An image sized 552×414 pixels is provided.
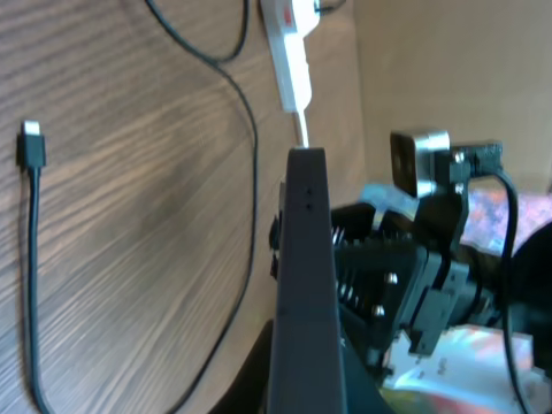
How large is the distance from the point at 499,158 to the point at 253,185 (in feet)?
1.01

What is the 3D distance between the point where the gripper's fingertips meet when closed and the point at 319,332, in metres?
0.03

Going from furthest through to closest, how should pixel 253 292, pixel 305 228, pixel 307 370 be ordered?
pixel 253 292, pixel 305 228, pixel 307 370

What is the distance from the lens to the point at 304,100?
0.54 meters

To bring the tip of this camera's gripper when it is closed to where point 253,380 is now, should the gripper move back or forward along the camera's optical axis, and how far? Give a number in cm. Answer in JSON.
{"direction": "back", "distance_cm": 3.0}

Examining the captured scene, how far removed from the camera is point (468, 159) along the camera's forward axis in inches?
8.41

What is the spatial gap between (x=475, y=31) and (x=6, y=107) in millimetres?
773

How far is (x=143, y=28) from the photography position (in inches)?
12.29

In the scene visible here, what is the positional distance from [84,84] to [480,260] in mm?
298

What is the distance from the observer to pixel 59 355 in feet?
0.89

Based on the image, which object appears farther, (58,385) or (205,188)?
(205,188)

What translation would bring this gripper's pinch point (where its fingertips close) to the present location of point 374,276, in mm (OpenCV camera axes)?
(47, 5, 111)

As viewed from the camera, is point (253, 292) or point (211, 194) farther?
point (253, 292)

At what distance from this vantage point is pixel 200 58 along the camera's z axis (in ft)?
1.23

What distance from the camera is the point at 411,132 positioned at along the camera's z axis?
0.759 feet

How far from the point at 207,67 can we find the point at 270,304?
13.03 inches

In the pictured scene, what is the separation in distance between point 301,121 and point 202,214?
25.4 cm

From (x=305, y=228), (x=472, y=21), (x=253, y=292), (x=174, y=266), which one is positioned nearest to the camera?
(x=305, y=228)

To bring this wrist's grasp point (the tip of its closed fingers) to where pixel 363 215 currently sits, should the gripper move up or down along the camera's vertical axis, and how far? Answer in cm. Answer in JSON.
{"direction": "up", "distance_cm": 2.8}

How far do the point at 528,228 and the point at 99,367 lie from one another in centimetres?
93.8

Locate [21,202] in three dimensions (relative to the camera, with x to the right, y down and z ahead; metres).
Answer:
(-0.156, -0.002, 0.244)

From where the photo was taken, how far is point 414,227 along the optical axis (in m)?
0.24

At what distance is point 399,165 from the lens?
0.24 meters

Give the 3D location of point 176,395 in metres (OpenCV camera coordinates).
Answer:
(-0.099, 0.188, 0.382)

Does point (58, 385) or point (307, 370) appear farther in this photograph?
point (58, 385)

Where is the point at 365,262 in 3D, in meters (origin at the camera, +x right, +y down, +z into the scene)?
(0.049, 0.031, 0.202)

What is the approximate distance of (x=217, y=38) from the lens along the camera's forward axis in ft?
1.30
